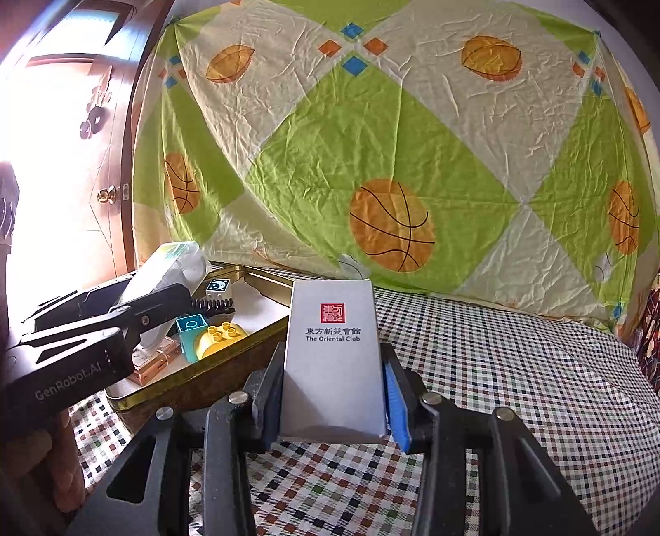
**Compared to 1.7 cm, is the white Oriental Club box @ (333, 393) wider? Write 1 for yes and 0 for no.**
1

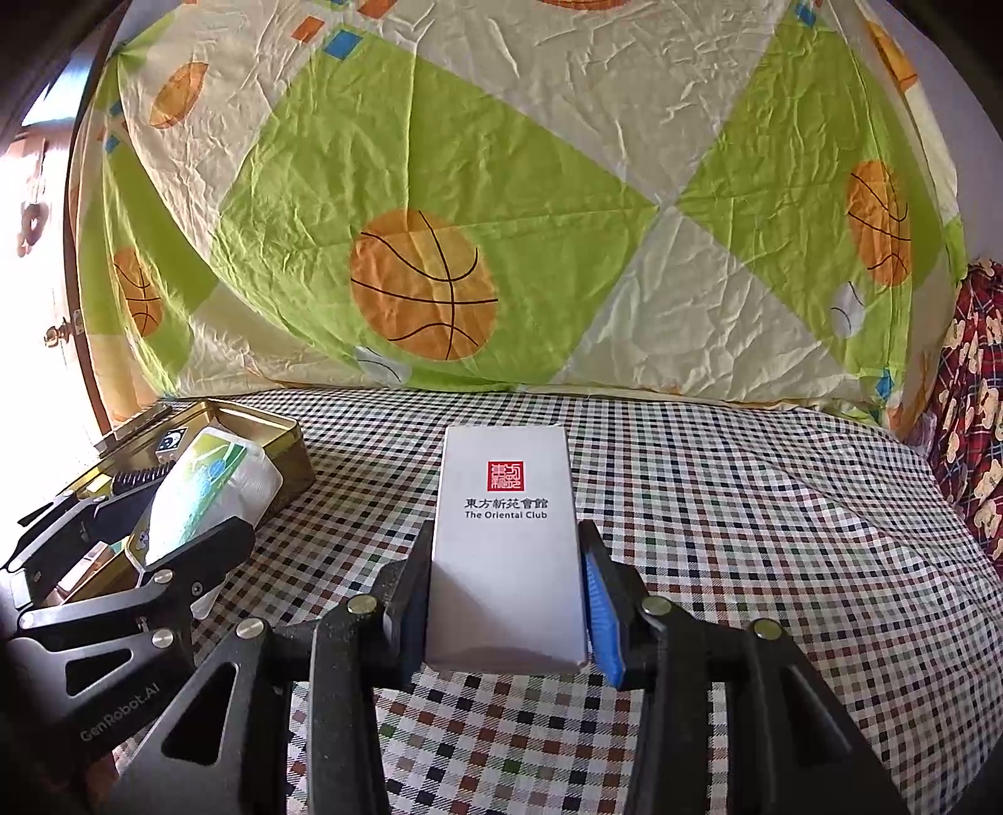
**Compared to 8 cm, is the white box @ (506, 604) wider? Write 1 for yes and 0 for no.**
0

